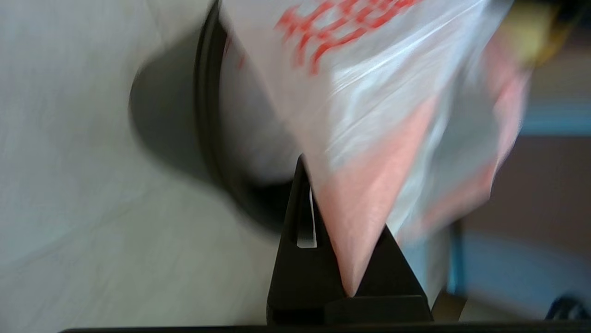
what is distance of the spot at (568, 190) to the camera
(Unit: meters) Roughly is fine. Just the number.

0.83

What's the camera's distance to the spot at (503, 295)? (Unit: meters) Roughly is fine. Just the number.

1.06

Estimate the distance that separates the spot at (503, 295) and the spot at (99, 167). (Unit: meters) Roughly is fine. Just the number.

1.29

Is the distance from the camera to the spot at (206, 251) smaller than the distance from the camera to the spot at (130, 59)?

No

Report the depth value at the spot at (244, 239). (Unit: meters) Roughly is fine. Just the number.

0.53

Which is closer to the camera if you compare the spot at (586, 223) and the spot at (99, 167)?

spot at (99, 167)

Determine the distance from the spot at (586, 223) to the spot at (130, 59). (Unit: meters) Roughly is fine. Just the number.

1.16

